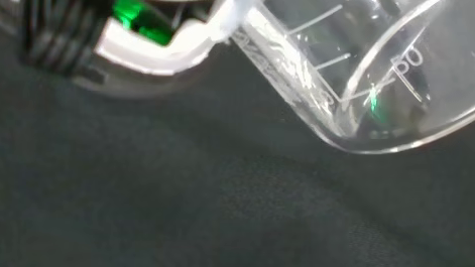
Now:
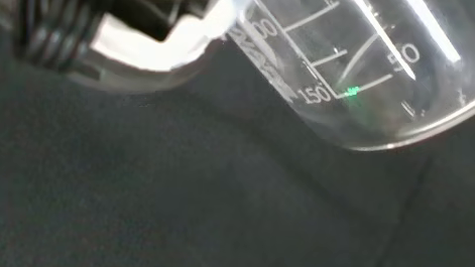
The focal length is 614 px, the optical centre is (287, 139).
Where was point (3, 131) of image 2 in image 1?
[60, 191]
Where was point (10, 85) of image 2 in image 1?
[64, 145]
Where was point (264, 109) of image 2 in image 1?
[329, 151]
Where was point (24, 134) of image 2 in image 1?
[81, 193]
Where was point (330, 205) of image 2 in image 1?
[418, 252]
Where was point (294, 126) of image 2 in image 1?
[365, 167]
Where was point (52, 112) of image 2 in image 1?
[108, 169]
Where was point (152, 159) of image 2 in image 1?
[213, 211]
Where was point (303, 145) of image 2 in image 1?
[377, 187]
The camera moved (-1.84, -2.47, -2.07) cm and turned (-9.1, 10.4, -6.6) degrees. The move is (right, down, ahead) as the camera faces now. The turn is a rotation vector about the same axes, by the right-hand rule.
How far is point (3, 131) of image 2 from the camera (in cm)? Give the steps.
Same point in image 1: (60, 191)
Lens distortion: small
Without the rotation = (60, 191) rotated by (9.1, -10.4, 6.6) degrees = (-77, 58)
Disparity in x = -77 - 3 = -80 px
Pixels from centre = -77 - 287 = -364 px
Depth = (focal length · move right - pixels from centre · move ahead) / disparity = (614 · (-1.84) - (-364) · (-2.07)) / (-80) = (-1129.76 - 753.48) / (-80) = -1883.24 / (-80) = 23.5 cm
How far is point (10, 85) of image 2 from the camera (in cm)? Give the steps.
Same point in image 1: (64, 145)
Lens distortion: small
Without the rotation = (64, 145) rotated by (9.1, -10.4, 6.6) degrees = (-70, 7)
Disparity in x = -70 - 10 = -80 px
Pixels from centre = -70 - 287 = -357 px
Depth = (focal length · move right - pixels from centre · move ahead) / disparity = (614 · (-1.84) - (-357) · (-2.07)) / (-80) = (-1129.76 - 738.99) / (-80) = -1868.75 / (-80) = 23.4 cm
